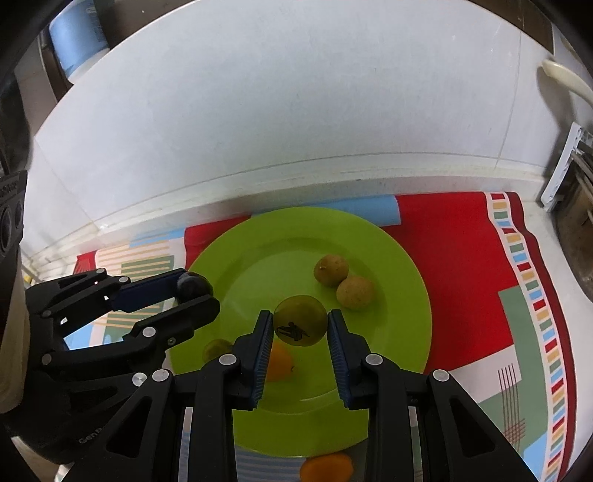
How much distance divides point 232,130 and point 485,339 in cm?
29.3

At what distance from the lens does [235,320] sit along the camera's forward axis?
188mm

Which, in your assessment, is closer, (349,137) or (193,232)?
(349,137)

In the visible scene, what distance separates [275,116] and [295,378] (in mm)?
214

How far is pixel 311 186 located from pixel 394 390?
19.7cm

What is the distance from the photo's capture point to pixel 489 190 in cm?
20.6

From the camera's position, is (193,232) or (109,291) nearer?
(109,291)

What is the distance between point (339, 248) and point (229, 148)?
14.1 centimetres

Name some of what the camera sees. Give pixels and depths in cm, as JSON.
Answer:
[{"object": "green plate", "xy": [389, 260], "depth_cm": 18.2}, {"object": "colourful cloth", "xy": [463, 260], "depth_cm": 18.4}, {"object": "orange fruit", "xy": [280, 362], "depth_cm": 14.0}, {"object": "green fruit", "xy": [300, 319], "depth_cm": 10.5}]

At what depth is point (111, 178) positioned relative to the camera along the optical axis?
0.197 meters

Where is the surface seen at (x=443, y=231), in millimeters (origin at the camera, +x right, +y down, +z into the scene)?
(149, -24, 202)

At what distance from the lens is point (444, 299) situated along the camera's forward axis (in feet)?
0.555

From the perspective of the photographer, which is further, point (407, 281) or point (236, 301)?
point (236, 301)

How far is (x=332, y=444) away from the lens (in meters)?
0.109

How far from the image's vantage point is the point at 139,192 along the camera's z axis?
0.224m

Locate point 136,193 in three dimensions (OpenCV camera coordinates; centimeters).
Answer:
(-20.2, -7.6, 22.4)

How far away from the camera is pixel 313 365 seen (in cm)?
15.7

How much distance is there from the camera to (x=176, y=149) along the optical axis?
0.186 meters
